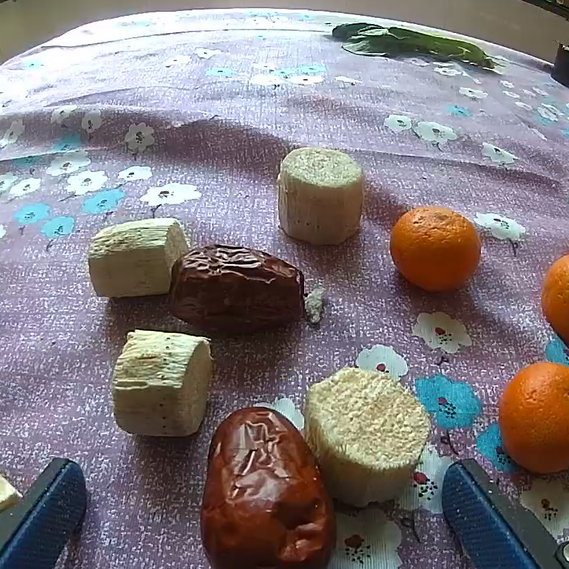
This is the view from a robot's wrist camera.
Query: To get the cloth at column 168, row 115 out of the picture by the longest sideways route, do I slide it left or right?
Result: Right.
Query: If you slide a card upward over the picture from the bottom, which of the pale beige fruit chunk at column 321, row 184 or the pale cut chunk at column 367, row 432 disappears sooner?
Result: The pale cut chunk.
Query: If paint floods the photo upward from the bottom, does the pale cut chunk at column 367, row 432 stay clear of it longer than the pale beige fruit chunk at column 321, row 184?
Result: No.
